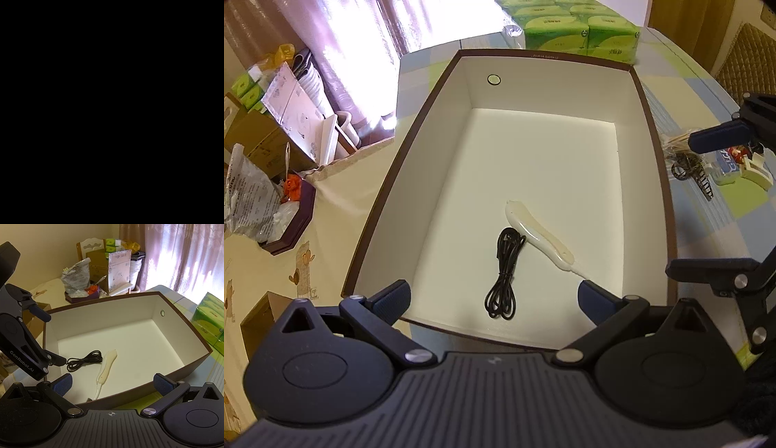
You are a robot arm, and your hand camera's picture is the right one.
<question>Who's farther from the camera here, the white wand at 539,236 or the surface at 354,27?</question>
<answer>The surface at 354,27</answer>
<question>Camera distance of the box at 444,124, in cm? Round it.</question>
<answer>31 centimeters</answer>
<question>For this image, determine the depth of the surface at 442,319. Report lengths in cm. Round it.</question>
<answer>27 centimeters</answer>
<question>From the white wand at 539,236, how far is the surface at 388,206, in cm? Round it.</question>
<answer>16 centimeters</answer>
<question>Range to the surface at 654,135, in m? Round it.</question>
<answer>0.21 meters</answer>
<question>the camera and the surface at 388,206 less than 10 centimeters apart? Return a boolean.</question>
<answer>False</answer>
